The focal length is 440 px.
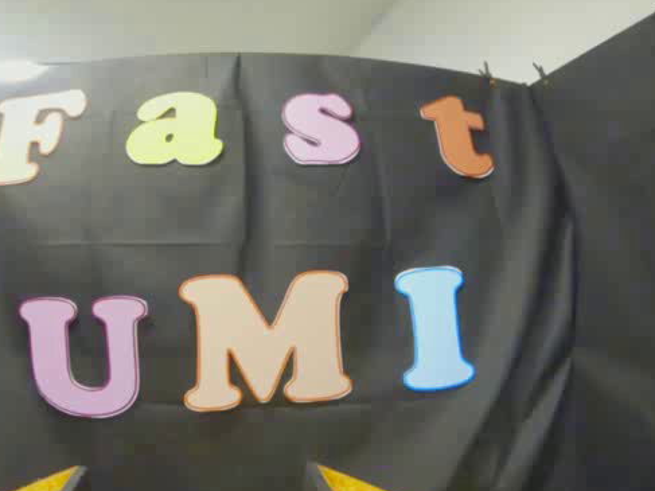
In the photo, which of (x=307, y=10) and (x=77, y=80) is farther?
(x=307, y=10)

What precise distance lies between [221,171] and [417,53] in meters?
1.520

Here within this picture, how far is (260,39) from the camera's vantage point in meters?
2.257

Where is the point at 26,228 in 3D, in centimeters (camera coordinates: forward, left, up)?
(86.4, 69.8, 6.9)

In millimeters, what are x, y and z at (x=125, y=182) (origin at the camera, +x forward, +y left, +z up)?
(933, 454, 179)

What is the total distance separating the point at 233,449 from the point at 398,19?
240.5 centimetres

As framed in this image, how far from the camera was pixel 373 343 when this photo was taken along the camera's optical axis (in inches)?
35.77

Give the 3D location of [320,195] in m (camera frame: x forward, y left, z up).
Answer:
(0.986, 0.012, 0.128)

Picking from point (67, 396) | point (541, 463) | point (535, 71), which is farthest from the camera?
point (535, 71)

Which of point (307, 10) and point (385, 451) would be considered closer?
point (385, 451)

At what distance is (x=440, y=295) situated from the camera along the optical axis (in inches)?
37.04

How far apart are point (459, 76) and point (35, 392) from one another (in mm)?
1472

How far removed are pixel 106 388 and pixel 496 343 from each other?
0.871 metres

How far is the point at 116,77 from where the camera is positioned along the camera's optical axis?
40.73 inches

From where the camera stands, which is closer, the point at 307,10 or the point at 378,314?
the point at 378,314

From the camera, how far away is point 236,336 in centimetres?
86.2

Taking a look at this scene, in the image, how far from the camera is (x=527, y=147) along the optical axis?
112.0 cm

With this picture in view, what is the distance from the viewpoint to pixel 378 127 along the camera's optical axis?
106.9cm

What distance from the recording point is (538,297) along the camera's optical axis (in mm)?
996

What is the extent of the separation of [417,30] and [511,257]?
1584mm

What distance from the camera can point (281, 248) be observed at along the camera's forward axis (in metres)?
0.934

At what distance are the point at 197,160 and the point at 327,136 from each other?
0.316 m

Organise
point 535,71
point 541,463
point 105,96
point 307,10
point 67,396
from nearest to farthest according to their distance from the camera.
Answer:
point 67,396, point 541,463, point 105,96, point 535,71, point 307,10
